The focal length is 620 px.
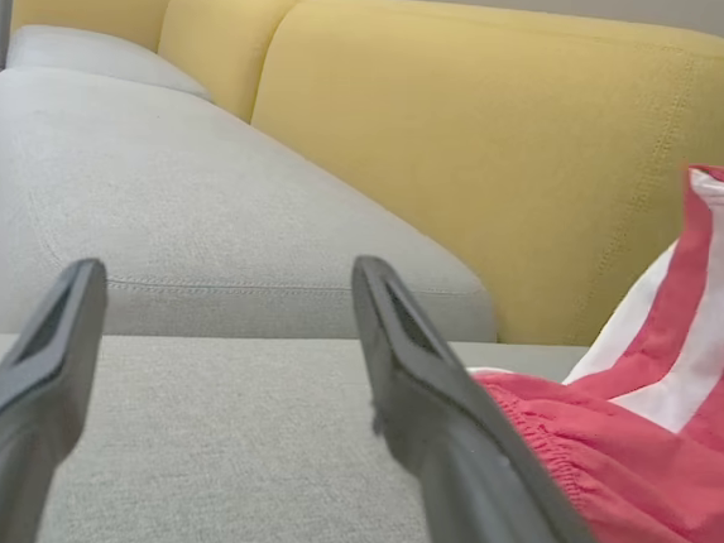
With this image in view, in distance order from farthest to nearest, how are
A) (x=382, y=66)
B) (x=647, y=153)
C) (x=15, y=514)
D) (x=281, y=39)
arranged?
1. (x=281, y=39)
2. (x=382, y=66)
3. (x=647, y=153)
4. (x=15, y=514)

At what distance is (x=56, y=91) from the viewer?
102.5cm

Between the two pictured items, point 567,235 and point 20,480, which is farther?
point 567,235

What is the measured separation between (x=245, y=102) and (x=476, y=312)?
1.116m

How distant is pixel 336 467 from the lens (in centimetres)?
30.0

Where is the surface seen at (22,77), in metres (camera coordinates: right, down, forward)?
(-0.682, -0.395, 1.124)

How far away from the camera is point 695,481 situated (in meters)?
0.288

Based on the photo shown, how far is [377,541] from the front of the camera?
0.871 feet

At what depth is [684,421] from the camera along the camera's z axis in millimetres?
348

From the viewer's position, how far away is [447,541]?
7.9 centimetres

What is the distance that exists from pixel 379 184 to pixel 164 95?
524mm

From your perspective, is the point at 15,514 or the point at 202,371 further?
the point at 202,371

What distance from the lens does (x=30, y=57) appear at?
158.8 centimetres

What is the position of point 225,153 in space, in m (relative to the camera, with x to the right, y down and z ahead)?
(-0.201, -0.177, 0.901)

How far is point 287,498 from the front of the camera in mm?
269

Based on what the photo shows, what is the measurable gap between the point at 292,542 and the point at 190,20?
7.378 ft

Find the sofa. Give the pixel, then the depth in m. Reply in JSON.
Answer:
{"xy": [527, 113], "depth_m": 0.848}

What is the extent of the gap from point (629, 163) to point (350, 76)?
2.056 ft
